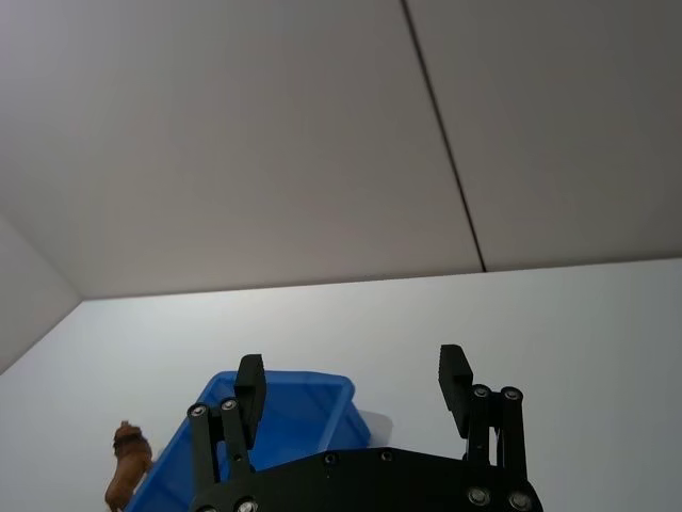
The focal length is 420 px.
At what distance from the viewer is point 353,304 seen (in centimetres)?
59.0

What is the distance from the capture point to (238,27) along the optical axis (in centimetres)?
45.4

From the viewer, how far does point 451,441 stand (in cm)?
37.2

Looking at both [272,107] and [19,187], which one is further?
[19,187]

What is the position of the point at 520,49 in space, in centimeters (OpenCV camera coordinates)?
(16.1, -18.3, 36.8)

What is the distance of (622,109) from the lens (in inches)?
14.49

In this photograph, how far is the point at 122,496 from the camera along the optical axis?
0.42m

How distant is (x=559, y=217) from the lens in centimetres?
45.7

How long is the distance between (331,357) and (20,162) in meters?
0.71

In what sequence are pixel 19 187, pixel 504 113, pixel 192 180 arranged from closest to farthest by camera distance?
pixel 504 113 → pixel 192 180 → pixel 19 187

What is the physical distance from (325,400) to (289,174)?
0.984ft

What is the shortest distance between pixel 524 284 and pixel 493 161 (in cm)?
14.9

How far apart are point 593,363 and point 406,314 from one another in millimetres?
212

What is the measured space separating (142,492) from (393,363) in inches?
10.81

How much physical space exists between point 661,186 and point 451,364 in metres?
0.37

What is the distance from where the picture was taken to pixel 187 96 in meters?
0.54

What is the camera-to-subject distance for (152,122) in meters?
0.59

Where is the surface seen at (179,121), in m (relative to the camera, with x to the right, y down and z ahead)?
(-0.219, -0.186, 0.574)

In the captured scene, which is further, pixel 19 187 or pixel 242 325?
pixel 19 187

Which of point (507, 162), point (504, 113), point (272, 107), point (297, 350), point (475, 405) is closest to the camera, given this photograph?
point (475, 405)

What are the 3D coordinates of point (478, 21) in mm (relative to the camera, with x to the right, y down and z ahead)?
(124, -207, 367)

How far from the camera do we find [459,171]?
46.8 centimetres

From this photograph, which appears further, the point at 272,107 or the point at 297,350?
the point at 297,350
